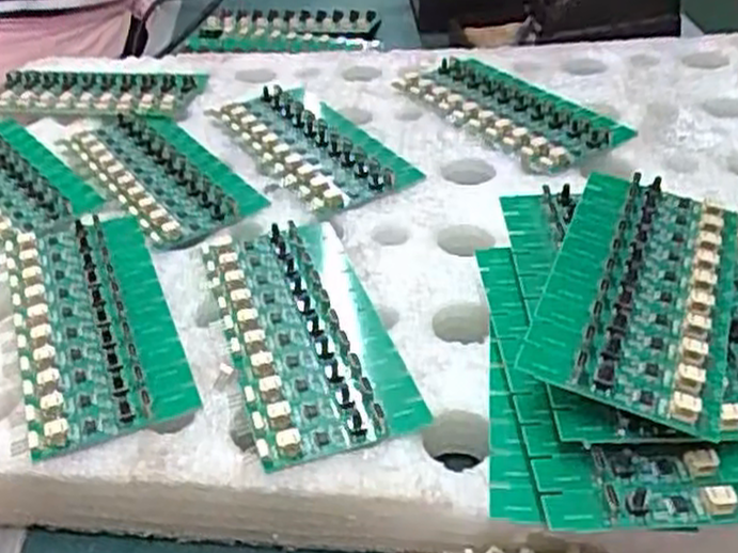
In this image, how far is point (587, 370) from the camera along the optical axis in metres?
0.266

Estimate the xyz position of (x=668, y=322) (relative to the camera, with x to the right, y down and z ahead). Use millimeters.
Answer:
(103, 16, 293)

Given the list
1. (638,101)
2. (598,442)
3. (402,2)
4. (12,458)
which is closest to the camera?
(598,442)

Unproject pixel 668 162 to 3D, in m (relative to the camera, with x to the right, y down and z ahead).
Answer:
(0.152, -0.058, 0.435)

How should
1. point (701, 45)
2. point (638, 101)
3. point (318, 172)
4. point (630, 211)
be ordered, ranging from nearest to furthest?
1. point (630, 211)
2. point (318, 172)
3. point (638, 101)
4. point (701, 45)

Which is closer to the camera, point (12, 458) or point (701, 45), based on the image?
point (12, 458)

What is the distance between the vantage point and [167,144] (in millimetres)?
472

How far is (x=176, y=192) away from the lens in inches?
16.92

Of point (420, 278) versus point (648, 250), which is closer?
point (648, 250)

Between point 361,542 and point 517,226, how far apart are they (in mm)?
145

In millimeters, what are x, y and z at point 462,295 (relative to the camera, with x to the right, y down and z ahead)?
(40, 8, 359)

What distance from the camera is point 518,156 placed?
1.439 feet

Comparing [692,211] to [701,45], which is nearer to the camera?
[692,211]

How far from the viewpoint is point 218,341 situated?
339 mm

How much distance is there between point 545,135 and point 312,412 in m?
0.227

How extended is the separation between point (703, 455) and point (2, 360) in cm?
26.1

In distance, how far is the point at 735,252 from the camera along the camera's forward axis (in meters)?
0.336

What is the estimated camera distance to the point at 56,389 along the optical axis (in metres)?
0.317

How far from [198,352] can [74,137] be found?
0.693 ft

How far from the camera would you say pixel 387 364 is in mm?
327

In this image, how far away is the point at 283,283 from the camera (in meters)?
0.366

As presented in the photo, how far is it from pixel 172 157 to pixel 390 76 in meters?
0.154

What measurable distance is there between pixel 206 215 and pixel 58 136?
0.139m
